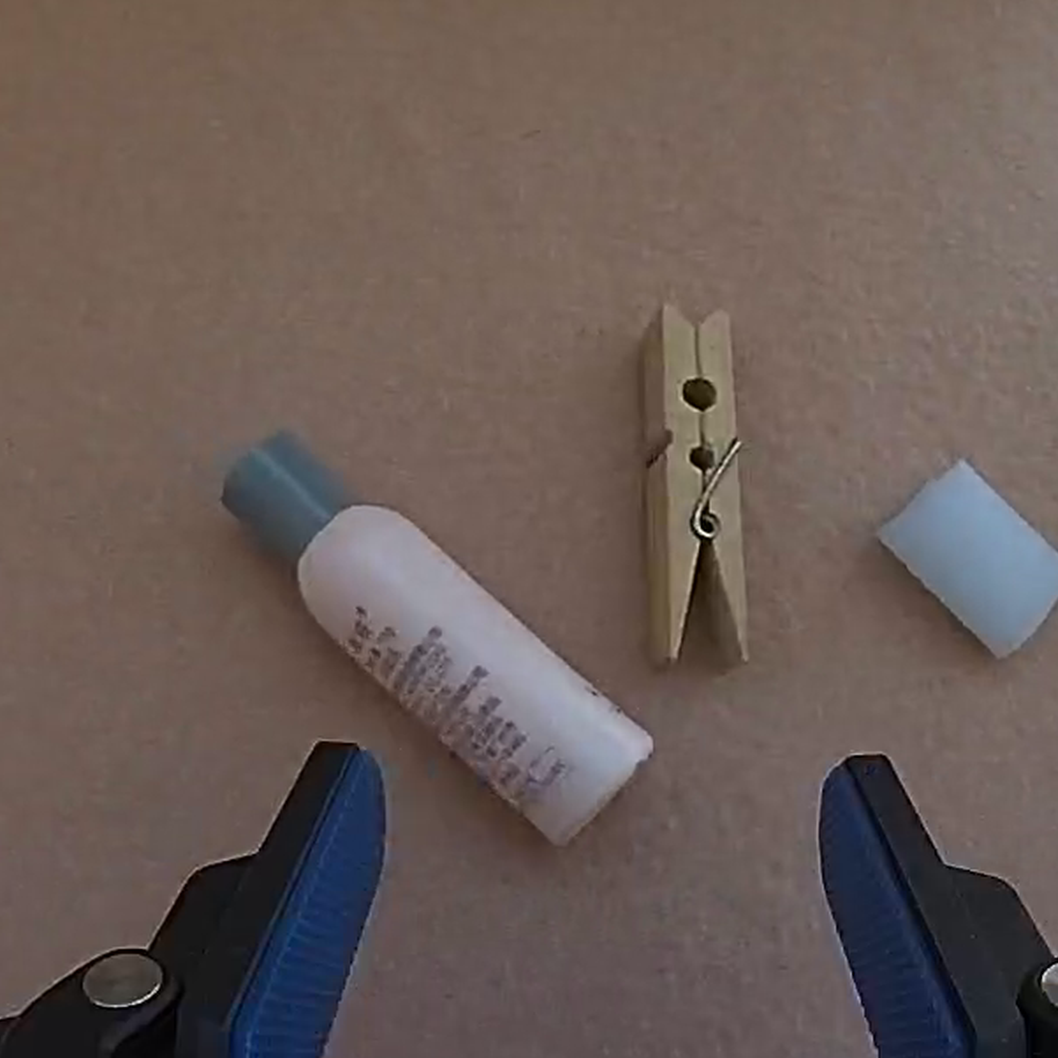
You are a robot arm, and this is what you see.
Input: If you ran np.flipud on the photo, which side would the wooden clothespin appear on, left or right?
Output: right
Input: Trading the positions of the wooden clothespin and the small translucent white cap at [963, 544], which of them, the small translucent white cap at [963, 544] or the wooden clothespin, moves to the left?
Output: the small translucent white cap
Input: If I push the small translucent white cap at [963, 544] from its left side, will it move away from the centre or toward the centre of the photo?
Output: away from the centre
